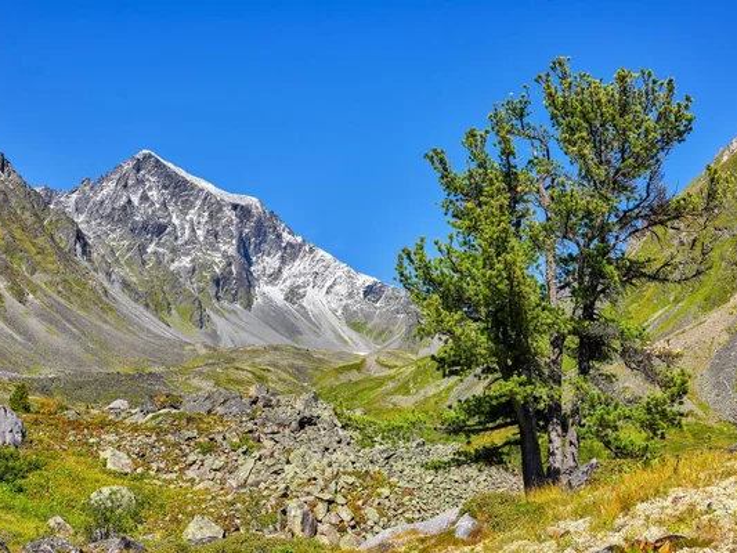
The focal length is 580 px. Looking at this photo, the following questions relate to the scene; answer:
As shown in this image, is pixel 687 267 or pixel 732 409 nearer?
pixel 687 267

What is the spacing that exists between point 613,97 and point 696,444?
117 ft

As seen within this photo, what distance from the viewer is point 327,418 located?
188 feet

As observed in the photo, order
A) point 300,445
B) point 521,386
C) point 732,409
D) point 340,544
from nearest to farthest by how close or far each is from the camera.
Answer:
point 521,386 → point 340,544 → point 300,445 → point 732,409

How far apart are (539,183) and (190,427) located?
3987cm

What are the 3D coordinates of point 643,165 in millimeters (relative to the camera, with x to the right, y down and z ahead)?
(10051, -4066, 21295)

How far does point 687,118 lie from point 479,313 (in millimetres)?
10035

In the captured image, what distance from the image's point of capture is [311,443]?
47.0m

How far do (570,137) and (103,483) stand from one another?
1281 inches

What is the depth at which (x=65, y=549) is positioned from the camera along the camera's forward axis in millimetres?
18827

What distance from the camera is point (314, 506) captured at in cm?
3125

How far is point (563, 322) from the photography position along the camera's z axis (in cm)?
2027

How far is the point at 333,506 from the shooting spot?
105 feet

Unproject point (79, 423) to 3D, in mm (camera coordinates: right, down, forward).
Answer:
(-25830, 13168, 50762)

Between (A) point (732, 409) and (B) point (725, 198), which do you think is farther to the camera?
(A) point (732, 409)

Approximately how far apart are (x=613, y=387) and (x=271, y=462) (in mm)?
27715

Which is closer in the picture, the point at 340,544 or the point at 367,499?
the point at 340,544

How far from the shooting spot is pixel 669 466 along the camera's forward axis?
1482 cm

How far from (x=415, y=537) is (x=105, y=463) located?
2852cm

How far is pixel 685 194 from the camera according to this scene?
20.9 meters

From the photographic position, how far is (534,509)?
52.6 feet

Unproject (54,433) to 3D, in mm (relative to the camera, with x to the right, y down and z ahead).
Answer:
(-25444, 12728, 45989)

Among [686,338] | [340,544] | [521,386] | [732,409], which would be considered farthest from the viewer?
[686,338]
